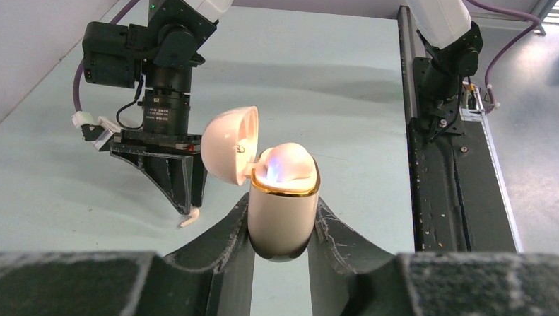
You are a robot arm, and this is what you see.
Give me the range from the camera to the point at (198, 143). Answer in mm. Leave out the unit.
384
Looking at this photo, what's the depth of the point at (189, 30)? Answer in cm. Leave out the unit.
32.9
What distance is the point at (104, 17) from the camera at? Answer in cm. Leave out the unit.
76.0
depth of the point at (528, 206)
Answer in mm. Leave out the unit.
418
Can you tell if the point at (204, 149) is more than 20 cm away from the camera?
no
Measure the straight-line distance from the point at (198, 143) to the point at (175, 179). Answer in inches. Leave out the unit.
2.2
